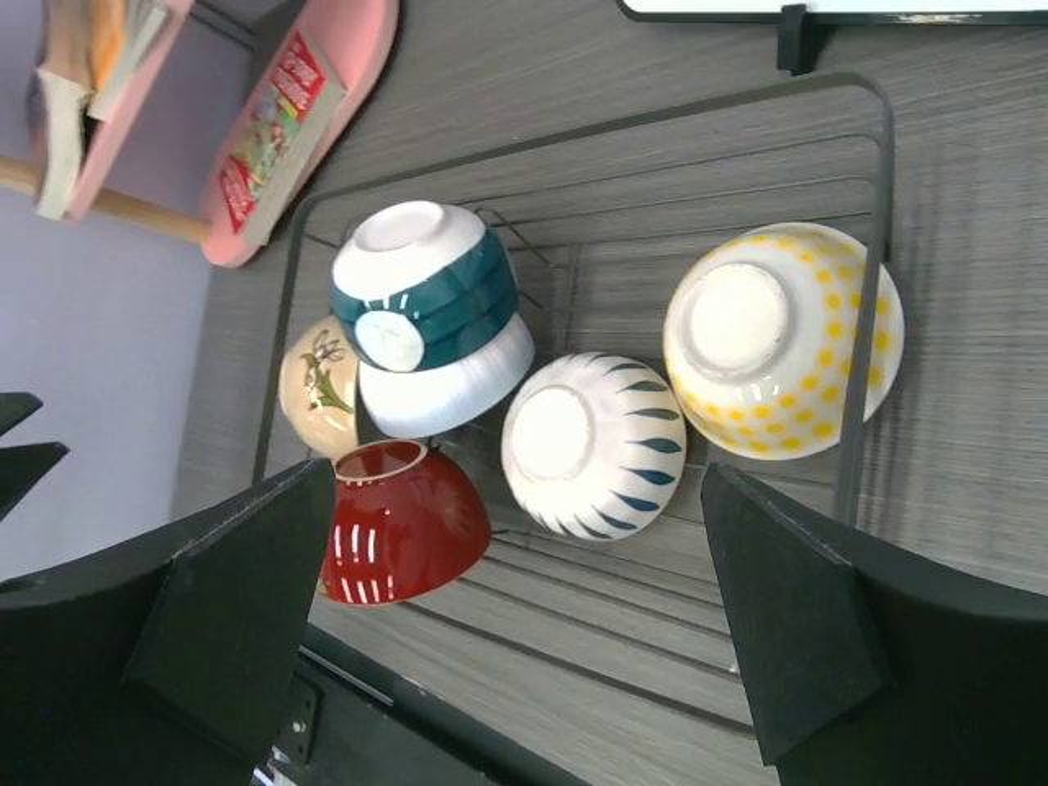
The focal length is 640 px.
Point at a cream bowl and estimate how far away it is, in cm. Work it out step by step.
Pixel: (595, 433)
Opposite edges: (580, 538), (607, 353)
Size in pixels = sqrt((607 - 580)^2 + (538 - 353)^2) = 187 px
Real size ≈ 10.3 cm
Depth = focal length * real size / size in pixels = 640 * 10.3 / 187 = 35.3 cm
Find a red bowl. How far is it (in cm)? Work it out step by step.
Pixel: (410, 528)
Opposite edges: (398, 601), (421, 444)
Size in pixels = sqrt((421 - 398)^2 + (601 - 444)^2) = 159 px
Real size ≈ 9.3 cm
Depth = focal length * real size / size in pixels = 640 * 9.3 / 159 = 37.4 cm
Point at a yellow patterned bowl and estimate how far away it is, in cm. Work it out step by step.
Pixel: (758, 334)
Opposite edges: (666, 324), (851, 350)
Size in pixels = sqrt((851 - 666)^2 + (350 - 324)^2) = 187 px
Real size ≈ 8.5 cm
Depth = focal length * real size / size in pixels = 640 * 8.5 / 187 = 29.1 cm
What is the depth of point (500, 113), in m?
0.521
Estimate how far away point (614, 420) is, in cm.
33.2
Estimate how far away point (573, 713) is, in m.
0.404
